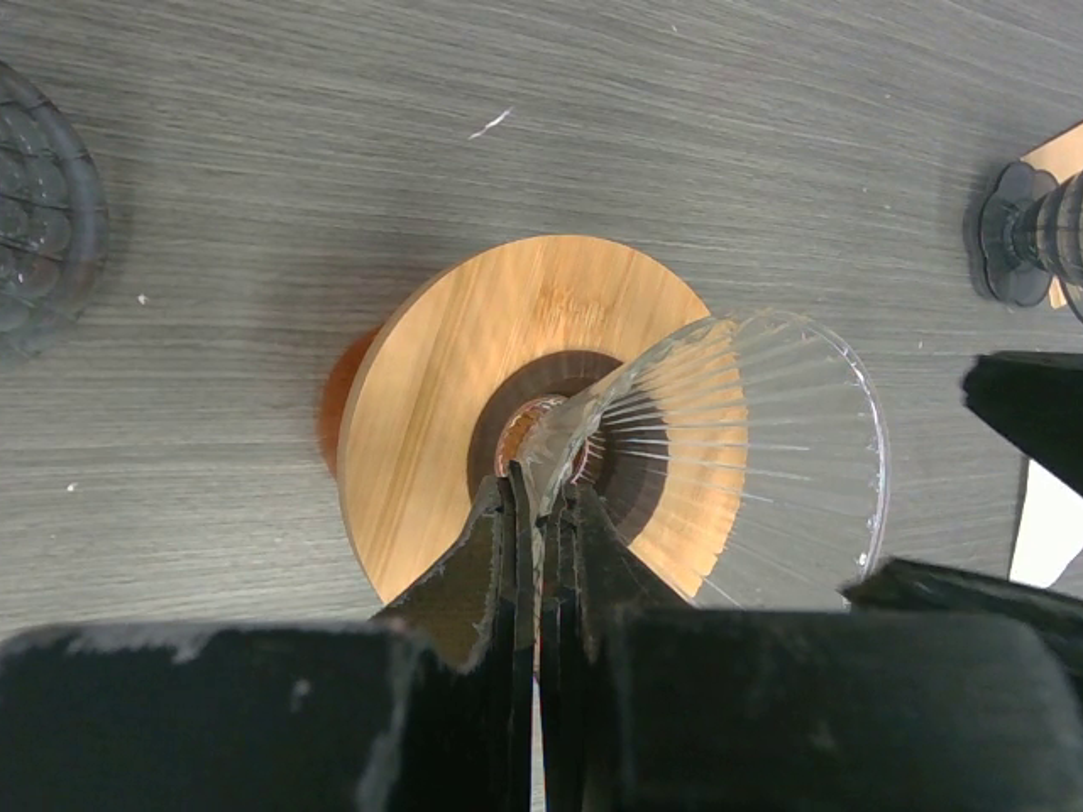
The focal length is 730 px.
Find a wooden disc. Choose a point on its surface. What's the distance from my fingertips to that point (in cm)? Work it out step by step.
Where the fingertips would meet: at (540, 498), depth ~ 14.9 cm
Wooden disc: at (549, 296), depth ~ 18.7 cm
Ahead = object depth - fingertip depth = 18.7 - 14.9 = 3.8 cm
Right of the fingertips ~ 0.1 cm
Down from the fingertips ~ -4.7 cm
Straight-line distance = sqrt(ahead**2 + right**2 + down**2) = sqrt(3.8**2 + 0.1**2 + (-4.7)**2) = 6.0 cm
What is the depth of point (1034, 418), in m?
0.167
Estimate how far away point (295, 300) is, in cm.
29.3
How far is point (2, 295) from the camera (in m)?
0.195
